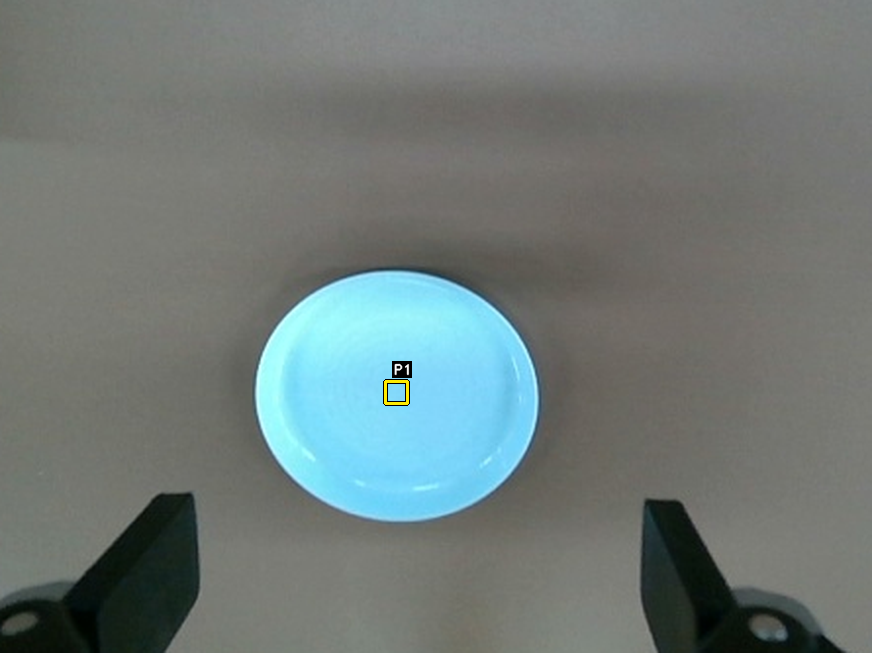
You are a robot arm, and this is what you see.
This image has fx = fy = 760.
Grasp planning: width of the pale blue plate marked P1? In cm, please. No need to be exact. 19
